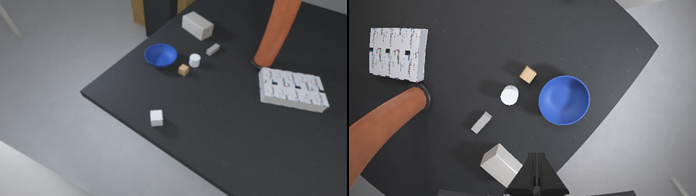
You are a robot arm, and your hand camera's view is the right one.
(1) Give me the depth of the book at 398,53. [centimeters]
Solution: 39.2 cm.
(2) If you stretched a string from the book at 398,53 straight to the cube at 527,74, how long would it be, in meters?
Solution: 0.342 m.
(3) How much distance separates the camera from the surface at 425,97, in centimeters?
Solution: 44.0 cm.
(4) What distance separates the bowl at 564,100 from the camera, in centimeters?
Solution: 43.9 cm.
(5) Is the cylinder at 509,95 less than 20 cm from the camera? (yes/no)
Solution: No.
